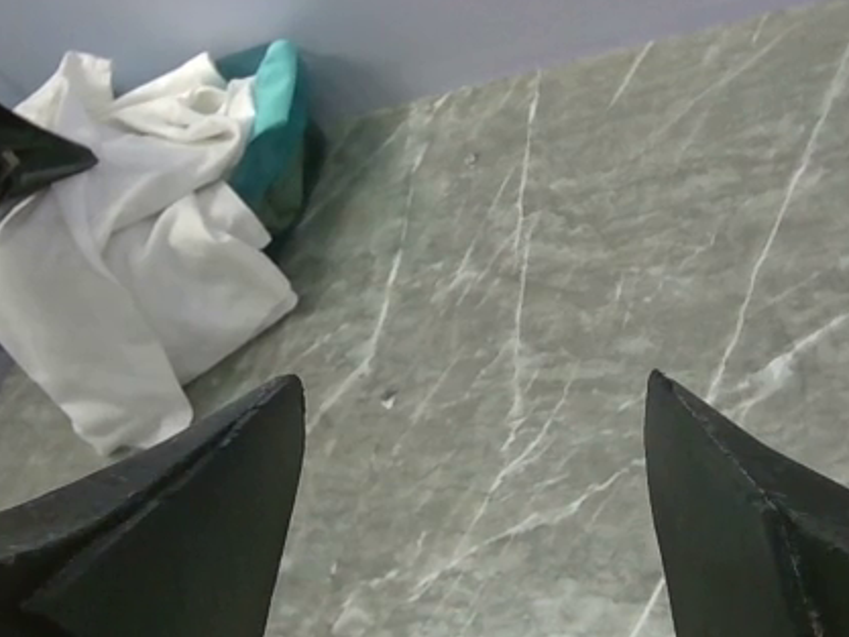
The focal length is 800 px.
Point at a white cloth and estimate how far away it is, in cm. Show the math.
Pixel: (127, 277)
Edge pixels: (17, 362), (252, 99)
Apparent size = √((252 - 17)² + (362 - 99)²) = 353 px
Actual size ≈ 25.5 cm
Distance from the camera = focal length × actual size / apparent size = 800 × 25.5 / 353 = 57.8 cm
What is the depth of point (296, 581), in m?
0.45
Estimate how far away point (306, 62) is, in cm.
69.6
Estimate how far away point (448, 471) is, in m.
0.44
